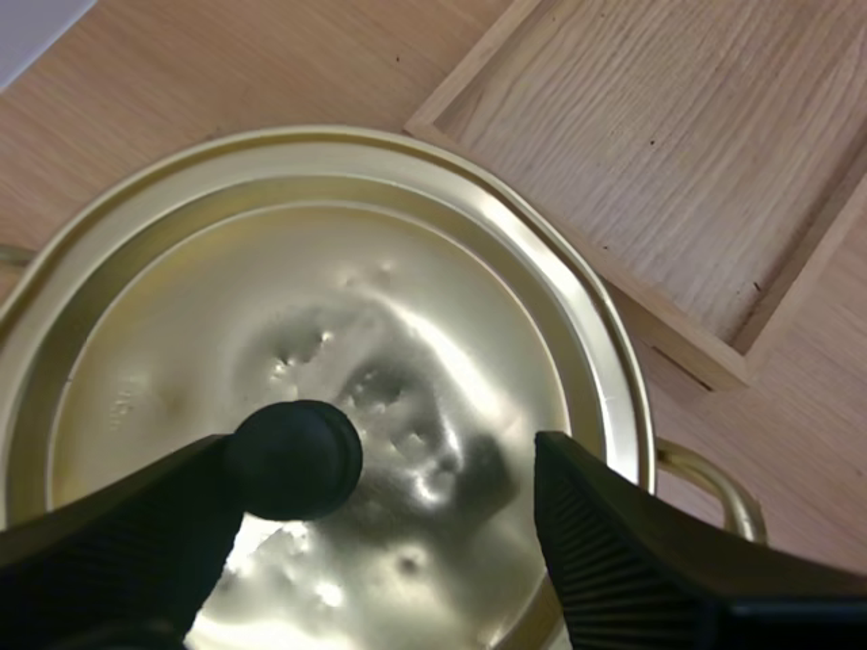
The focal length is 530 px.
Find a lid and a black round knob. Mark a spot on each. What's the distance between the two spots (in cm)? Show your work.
Lid: at (407, 298), depth ≈ 13.9 cm
Black round knob: at (297, 461), depth ≈ 10.4 cm
Difference across the image ≈ 3.9 cm
Depth difference = 13.9 − 10.4 = 3.5 cm
Distance = √(difference across the image² + depth difference²) = √(3.9² + 3.5²) = 5.2 cm
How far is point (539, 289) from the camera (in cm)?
14.1
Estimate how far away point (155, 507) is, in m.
0.084
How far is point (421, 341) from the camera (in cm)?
13.6
